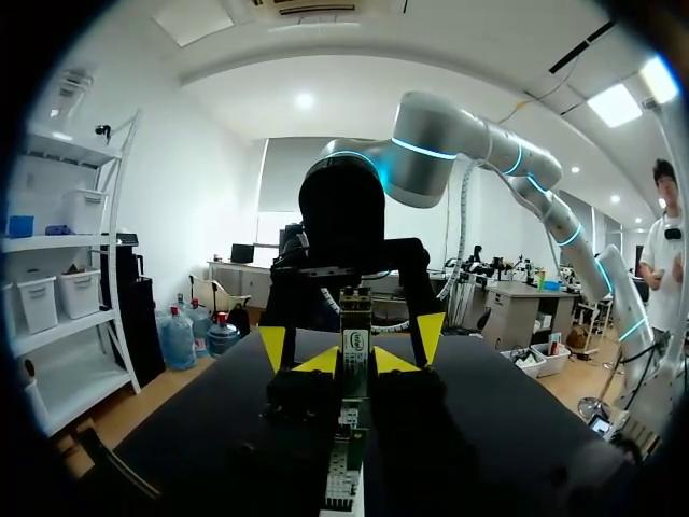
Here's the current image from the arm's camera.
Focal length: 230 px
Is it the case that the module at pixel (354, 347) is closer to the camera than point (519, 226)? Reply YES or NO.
YES
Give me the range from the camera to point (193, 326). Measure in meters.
1.40 metres
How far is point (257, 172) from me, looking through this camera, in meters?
2.93 metres
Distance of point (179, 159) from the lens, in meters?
1.56 metres
